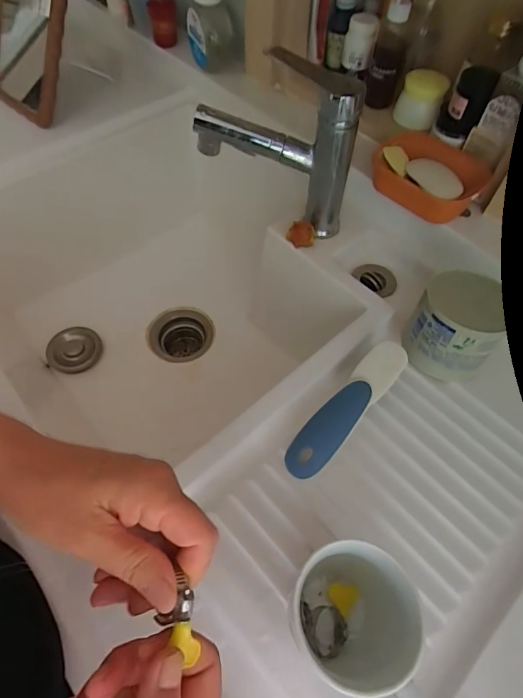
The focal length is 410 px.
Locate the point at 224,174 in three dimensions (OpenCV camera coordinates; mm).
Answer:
(-62, -289, 682)

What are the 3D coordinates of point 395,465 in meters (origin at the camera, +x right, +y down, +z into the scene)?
(0.132, 0.114, 0.405)

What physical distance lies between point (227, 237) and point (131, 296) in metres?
0.221

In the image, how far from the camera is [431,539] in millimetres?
368

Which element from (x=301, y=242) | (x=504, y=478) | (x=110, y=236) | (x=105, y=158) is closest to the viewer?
(x=504, y=478)

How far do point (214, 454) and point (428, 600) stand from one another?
218mm

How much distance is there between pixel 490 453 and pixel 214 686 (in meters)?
0.329

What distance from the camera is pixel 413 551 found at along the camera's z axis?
1.188 ft

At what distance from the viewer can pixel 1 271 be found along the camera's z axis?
2.261 feet

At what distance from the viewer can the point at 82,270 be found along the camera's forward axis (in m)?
0.744

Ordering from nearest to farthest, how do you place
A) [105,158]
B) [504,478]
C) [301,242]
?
[504,478]
[301,242]
[105,158]

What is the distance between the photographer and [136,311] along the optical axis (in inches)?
31.55

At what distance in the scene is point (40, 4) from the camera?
0.794 metres

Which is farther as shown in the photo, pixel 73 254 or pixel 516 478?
pixel 73 254

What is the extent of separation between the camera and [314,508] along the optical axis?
38.2 cm

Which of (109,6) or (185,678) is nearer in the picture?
(185,678)

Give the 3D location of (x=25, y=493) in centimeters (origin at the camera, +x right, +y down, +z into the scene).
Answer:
(-12.0, 7.3, 20.9)

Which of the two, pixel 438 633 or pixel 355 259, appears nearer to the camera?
pixel 438 633

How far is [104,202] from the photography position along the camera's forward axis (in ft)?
2.211

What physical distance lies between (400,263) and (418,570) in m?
0.362

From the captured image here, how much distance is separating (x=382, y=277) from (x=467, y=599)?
1.222 feet

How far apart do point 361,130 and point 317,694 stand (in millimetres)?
643

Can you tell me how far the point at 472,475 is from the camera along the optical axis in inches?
15.70
